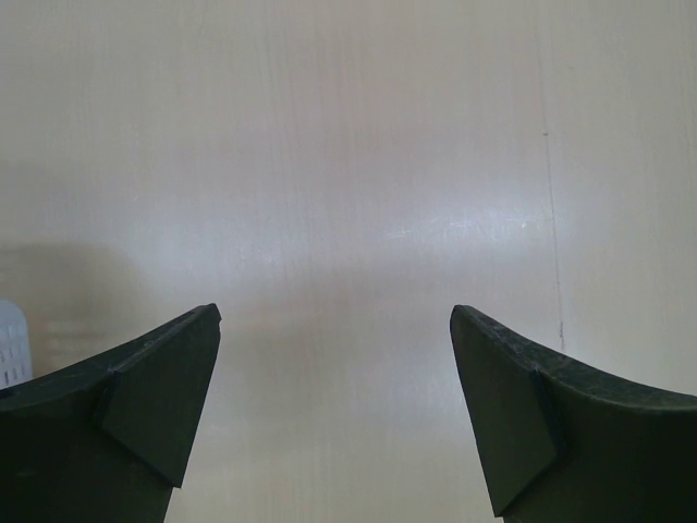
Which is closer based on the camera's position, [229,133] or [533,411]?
[533,411]

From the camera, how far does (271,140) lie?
10.64 inches

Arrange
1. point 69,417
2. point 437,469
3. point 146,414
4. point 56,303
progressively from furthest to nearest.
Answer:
1. point 437,469
2. point 56,303
3. point 146,414
4. point 69,417

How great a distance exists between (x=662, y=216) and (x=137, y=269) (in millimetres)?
364

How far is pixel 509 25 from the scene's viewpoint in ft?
0.965

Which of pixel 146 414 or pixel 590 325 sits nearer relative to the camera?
pixel 146 414

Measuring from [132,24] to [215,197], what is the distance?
11.8 centimetres

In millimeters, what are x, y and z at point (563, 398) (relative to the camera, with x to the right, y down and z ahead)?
(37, 23, 74)

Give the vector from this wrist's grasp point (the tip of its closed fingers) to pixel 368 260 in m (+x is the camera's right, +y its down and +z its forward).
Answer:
(0.017, -0.021, 0.129)

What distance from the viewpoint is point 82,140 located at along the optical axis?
25.5 centimetres

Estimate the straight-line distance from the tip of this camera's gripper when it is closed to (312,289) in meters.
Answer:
0.125

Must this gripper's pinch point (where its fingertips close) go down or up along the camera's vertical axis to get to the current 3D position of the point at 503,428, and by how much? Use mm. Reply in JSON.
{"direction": "down", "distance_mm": 23}

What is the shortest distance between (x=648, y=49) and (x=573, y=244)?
156mm

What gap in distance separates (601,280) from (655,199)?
0.073 metres

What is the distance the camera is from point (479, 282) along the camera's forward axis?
289mm

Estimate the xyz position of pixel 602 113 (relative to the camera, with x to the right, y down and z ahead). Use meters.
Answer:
(0.180, -0.110, 0.303)

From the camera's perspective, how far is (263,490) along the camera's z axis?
26.7cm

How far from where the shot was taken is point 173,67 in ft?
0.862

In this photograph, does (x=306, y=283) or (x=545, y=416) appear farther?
(x=306, y=283)

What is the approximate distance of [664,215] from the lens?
309 millimetres

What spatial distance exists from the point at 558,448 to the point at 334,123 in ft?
0.792

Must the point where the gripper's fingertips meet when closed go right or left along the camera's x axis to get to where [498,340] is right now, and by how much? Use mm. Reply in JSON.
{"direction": "right", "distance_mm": 43}

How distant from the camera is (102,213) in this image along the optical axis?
25.6 centimetres

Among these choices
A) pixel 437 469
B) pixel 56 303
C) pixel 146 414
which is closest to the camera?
pixel 146 414

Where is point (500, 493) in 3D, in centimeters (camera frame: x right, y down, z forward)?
(3.7, 5.6, 10.6)

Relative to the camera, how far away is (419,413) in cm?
28.2

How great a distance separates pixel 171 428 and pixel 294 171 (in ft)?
0.630
